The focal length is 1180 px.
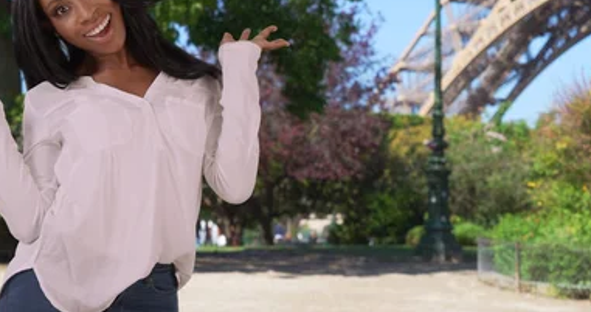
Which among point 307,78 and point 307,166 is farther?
point 307,166

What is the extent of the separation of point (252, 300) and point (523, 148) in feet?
64.0

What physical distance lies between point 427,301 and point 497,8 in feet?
108

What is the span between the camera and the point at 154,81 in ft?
9.09

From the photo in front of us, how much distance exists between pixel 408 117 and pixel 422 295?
24612 mm

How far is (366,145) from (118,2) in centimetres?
2778

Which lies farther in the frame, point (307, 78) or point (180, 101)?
point (307, 78)

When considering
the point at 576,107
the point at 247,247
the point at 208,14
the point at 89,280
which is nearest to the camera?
the point at 89,280

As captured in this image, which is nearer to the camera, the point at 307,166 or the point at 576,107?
the point at 576,107

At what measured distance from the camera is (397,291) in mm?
15345

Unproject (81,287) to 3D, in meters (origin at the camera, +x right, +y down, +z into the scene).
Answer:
(-0.45, 0.28, 2.48)

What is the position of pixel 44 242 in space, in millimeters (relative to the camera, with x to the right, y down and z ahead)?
(-541, 187, 2548)

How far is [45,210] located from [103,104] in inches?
10.4

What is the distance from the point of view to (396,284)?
16.4 metres

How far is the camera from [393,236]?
31.6m

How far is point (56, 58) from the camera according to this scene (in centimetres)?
281

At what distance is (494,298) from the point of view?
46.7 ft

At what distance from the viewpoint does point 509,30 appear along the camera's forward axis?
45311 millimetres

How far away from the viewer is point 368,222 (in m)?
32.1

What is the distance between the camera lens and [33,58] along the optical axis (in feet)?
9.06

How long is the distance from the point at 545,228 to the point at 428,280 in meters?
2.22

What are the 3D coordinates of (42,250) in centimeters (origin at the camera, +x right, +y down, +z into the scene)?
(-54, 20, 254)

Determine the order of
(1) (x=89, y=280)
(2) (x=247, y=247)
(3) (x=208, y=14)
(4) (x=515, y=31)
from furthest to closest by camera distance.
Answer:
(4) (x=515, y=31), (2) (x=247, y=247), (3) (x=208, y=14), (1) (x=89, y=280)
